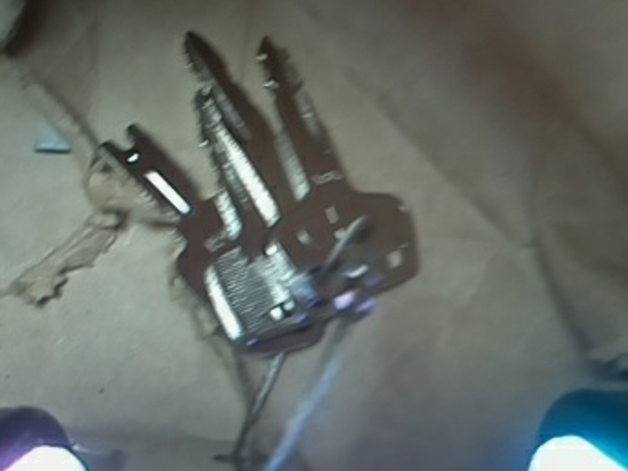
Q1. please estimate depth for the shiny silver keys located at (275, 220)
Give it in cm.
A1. The camera is 11.7 centimeters from the shiny silver keys located at (275, 220).

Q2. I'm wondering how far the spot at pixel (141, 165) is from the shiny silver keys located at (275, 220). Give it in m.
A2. Estimated: 0.028 meters.

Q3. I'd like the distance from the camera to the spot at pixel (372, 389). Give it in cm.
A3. 11.3 centimeters or so.

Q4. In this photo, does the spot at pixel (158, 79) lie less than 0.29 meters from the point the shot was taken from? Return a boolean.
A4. true

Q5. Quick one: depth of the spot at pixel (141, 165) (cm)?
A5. Around 11.7 centimeters.

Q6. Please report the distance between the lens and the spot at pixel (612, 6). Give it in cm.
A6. It's 8.5 centimeters away.

